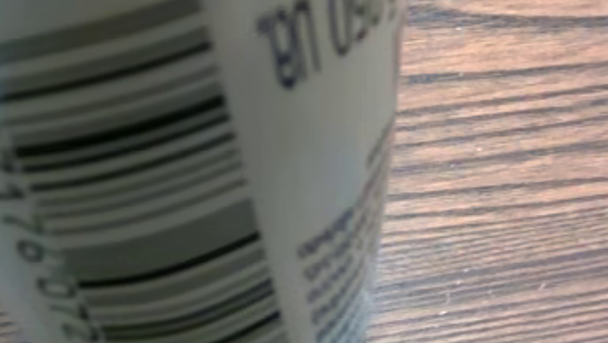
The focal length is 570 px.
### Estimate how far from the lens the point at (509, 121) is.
The distance between the lens and the point at (509, 121) is 0.131 m.

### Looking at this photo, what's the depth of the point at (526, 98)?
From the viewpoint of this photo, the point at (526, 98) is 0.129 m away.

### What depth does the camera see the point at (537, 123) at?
The image puts the point at (537, 123) at a depth of 0.133 m.

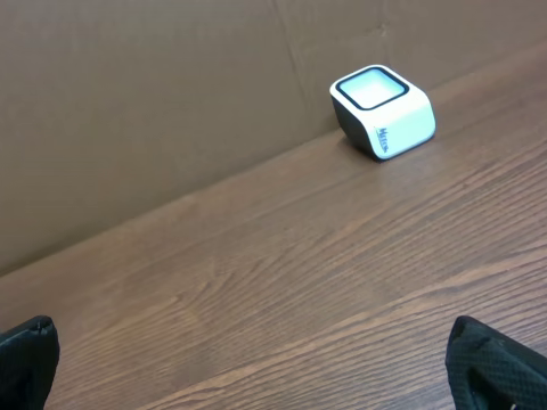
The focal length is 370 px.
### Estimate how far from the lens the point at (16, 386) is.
The distance between the lens and the point at (16, 386) is 0.076 m.

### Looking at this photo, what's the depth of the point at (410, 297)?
From the viewpoint of this photo, the point at (410, 297) is 0.301 m away.

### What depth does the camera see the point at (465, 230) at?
The image puts the point at (465, 230) at a depth of 0.342 m.

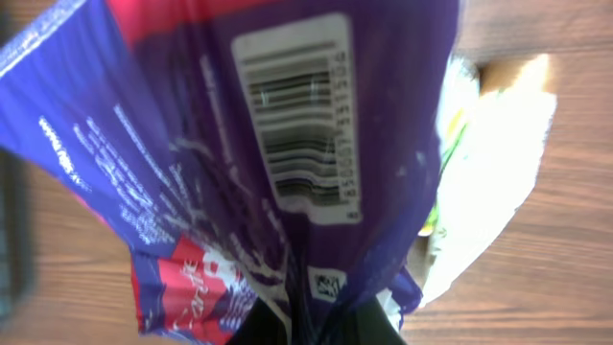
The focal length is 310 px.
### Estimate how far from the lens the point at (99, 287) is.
The distance between the lens and the point at (99, 287) is 0.354 m.

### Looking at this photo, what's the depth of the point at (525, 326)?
From the viewpoint of this photo, the point at (525, 326) is 0.319 m away.

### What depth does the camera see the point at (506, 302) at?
The image puts the point at (506, 302) at a depth of 0.314 m.

